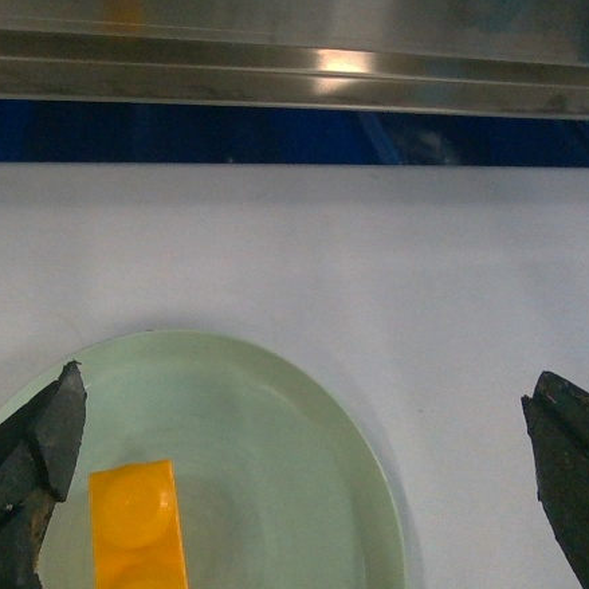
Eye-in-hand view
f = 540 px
Which horizontal direction does the yellow block at (x=133, y=498) take toward the green plate at (x=289, y=507) in this image, right or left?
Answer: Right
In which vertical direction within the image would the gripper move toward the green plate at (x=289, y=507)?
Answer: Down
